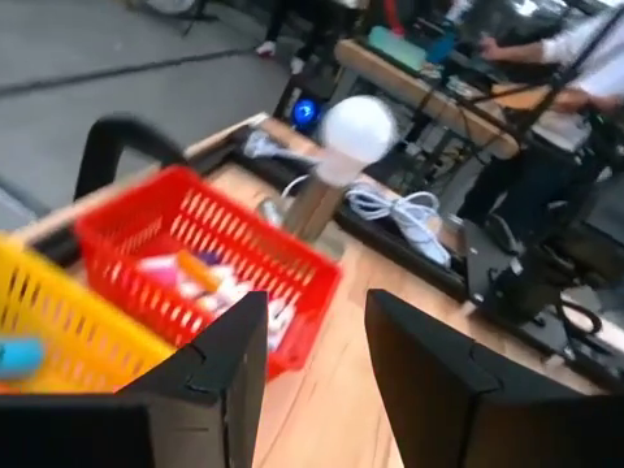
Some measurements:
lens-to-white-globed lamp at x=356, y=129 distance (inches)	13.6
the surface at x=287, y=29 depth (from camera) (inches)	155.5
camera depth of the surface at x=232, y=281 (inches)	12.3
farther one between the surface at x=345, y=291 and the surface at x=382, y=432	surface at x=345, y=291
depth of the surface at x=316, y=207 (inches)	15.1
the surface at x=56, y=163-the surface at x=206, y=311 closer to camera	surface at x=206, y=311
